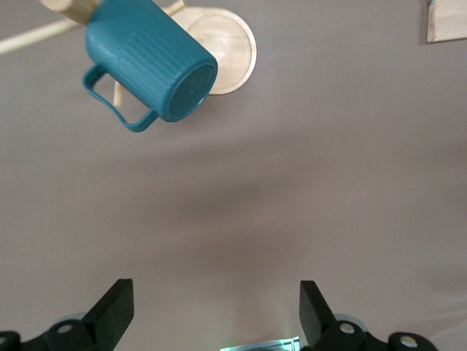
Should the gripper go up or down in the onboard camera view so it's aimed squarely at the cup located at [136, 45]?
Up
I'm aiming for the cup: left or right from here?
Left
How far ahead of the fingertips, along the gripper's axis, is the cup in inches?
3.5 inches
